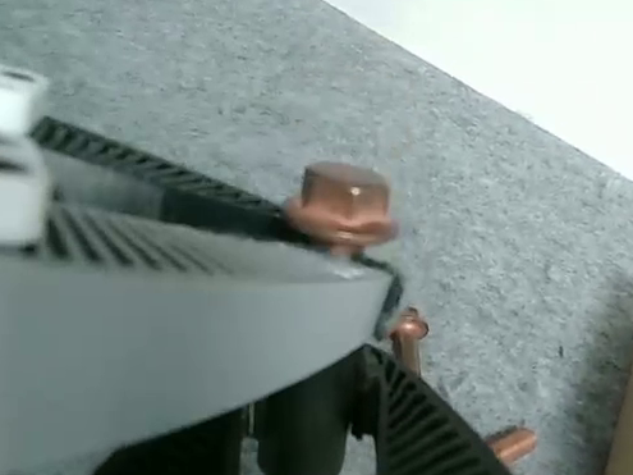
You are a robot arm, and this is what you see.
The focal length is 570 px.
<question>Would you mind estimating how wide the bolt at [339, 209] is? Answer in a sentence.</question>
<answer>To fit around the bolt at [339, 209], the fingers should spread 1.8 centimeters.</answer>
<question>the depth at the bolt at [339, 209]? Answer in a sentence.</question>
<answer>From the lens, the bolt at [339, 209] is about 9.4 centimeters away.</answer>
